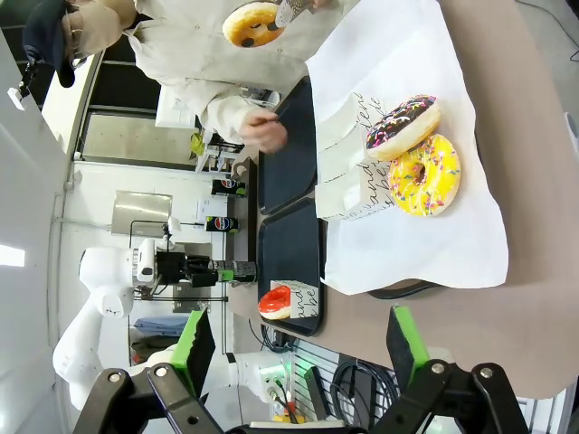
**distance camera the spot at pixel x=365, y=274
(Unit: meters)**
0.43 metres

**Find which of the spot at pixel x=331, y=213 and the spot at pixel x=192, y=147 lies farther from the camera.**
The spot at pixel x=192, y=147

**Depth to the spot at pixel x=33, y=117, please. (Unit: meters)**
2.55 metres

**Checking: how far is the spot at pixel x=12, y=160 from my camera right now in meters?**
2.29 metres

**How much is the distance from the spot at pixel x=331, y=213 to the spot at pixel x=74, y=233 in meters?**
4.34 metres

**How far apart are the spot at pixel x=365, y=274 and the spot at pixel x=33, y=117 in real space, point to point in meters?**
3.71 metres

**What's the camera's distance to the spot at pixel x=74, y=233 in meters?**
3.69 metres

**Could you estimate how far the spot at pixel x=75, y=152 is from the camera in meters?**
3.76 metres

